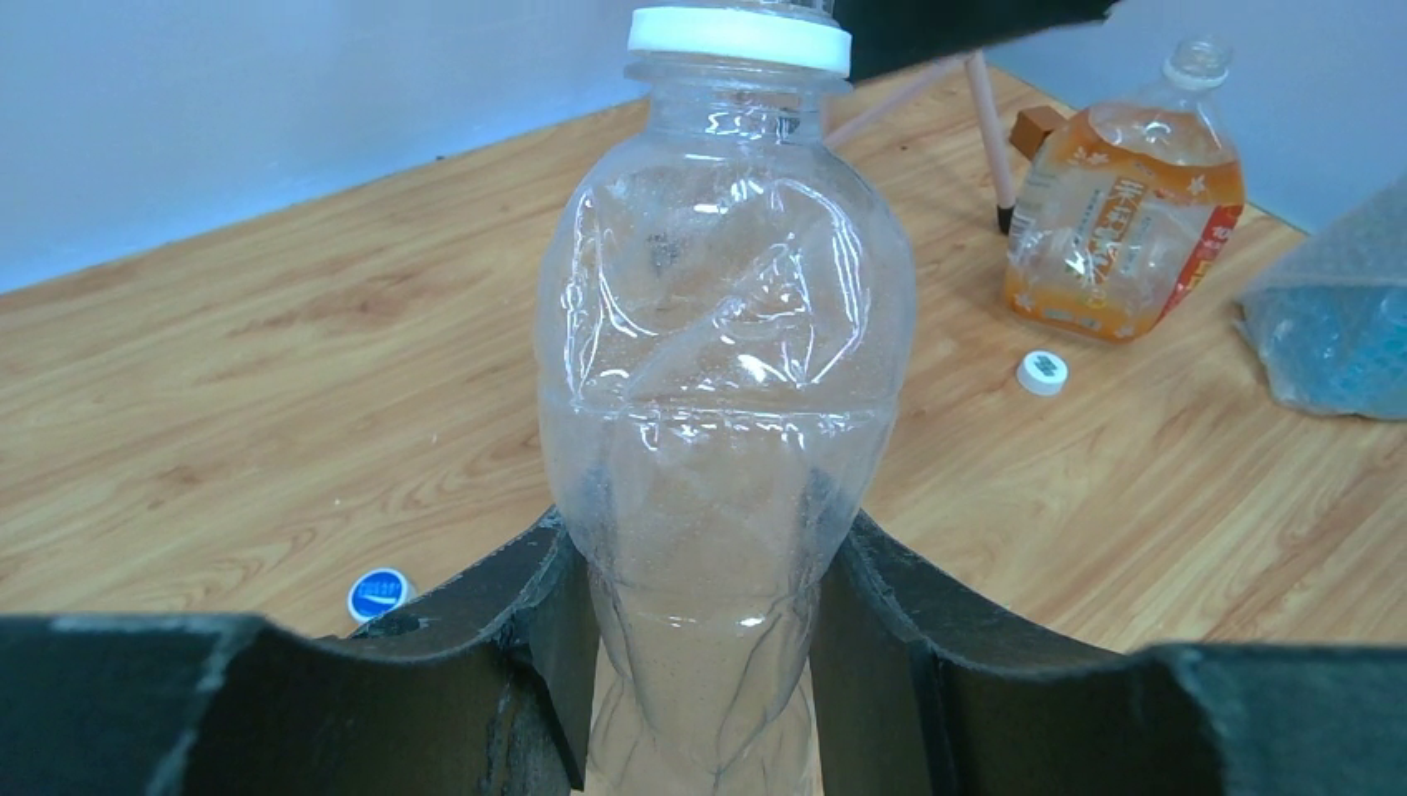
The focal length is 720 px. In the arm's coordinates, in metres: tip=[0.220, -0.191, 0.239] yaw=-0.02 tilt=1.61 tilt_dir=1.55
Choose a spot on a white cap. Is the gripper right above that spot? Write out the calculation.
White cap: at (823, 45)
Spot straight below the gripper: (709, 488)
Error right in the picture ≈ 0.014 m
Error up in the picture ≈ 0.009 m
Picture right, in the arm's axes = (cos(yaw), sin(yaw)) = (cos(-0.02), sin(-0.02)) = (1.000, -0.020)
Picture up, in the arm's axes = (-sin(yaw), cos(yaw)) = (0.020, 1.000)
Move = error right × picture right + error up × picture up = 0.014 × (1.000, -0.020) + 0.009 × (0.020, 1.000) = (0.014, 0.009) m
Target = tip + move = (0.220, -0.191) + (0.014, 0.009) = (0.234, -0.182) m
Length of the move = √(0.014² + 0.009²) = 0.017 m
Lined up (within 0.02 m)? 0.017 < 0.02, so yes
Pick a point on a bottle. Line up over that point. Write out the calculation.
Bottle: at (1130, 199)
Spot straight below the gripper: (709, 488)
Error right in the picture ≈ 0.251 m
Error up in the picture ≈ 0.294 m
Picture right, in the arm's axes = (cos(yaw), sin(yaw)) = (cos(-0.02), sin(-0.02)) = (1.000, -0.020)
Picture up, in the arm's axes = (-sin(yaw), cos(yaw)) = (0.020, 1.000)
Move = error right × picture right + error up × picture up = 0.251 × (1.000, -0.020) + 0.294 × (0.020, 1.000) = (0.257, 0.289) m
Target = tip + move = (0.220, -0.191) + (0.257, 0.289) = (0.477, 0.098) m
Length of the move = √(0.257² + 0.289²) = 0.387 m
Lined up to begin with (within 0.02 m)? 0.387 ≥ 0.02, so no
